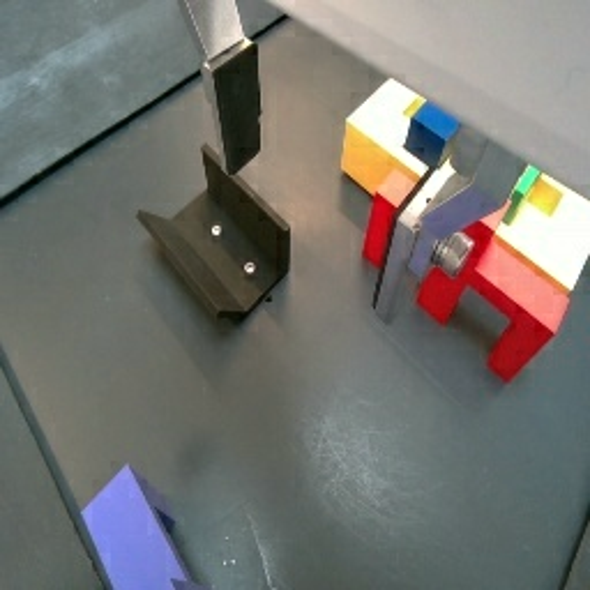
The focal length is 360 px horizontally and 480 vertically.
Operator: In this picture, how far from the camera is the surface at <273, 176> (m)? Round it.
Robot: 0.41 m
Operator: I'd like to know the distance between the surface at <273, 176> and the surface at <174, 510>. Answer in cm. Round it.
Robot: 28 cm
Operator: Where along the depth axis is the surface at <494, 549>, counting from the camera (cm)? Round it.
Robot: 25 cm
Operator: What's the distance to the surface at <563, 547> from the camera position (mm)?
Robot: 255 mm
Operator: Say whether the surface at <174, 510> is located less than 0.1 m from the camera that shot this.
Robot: no
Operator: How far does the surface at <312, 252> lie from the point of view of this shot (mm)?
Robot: 367 mm
